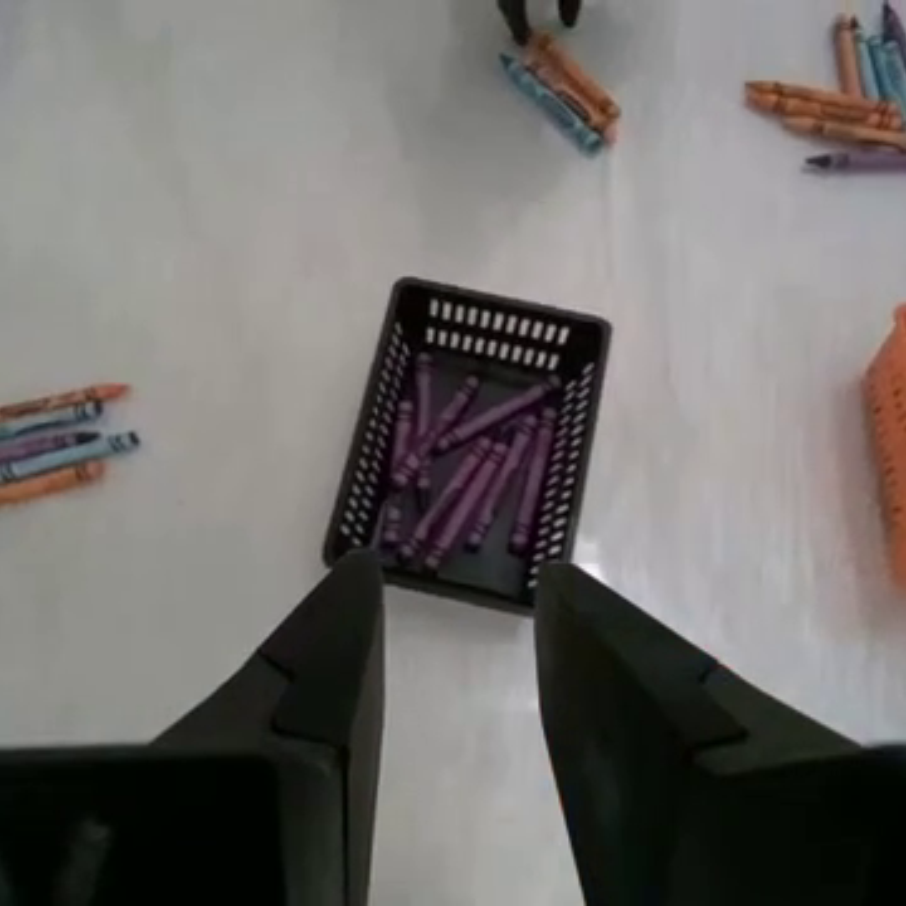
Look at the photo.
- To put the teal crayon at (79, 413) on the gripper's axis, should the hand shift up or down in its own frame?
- For pointing at the teal crayon at (79, 413), the required vertical shift in the tool frame is down.
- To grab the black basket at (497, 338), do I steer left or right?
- Hmm, right.
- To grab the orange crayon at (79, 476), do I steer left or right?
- Hmm, left.
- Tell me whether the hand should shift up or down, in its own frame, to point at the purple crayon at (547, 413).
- Move down.
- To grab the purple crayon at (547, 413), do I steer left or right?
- Hmm, right.
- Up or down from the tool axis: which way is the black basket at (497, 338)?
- For pointing at the black basket at (497, 338), the required vertical shift in gripper coordinates is down.
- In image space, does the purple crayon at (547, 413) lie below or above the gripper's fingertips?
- The purple crayon at (547, 413) appears above the gripper's fingertips in the image.
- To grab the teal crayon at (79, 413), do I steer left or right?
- Hmm, left.
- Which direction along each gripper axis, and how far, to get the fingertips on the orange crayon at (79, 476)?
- Move 0.175 metres left, 0.111 metres down and 0.311 metres forward.
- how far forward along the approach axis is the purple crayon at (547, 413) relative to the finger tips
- About 0.323 metres along the axis.
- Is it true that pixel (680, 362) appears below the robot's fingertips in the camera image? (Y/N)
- N.
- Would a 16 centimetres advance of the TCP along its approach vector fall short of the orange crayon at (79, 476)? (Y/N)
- Y
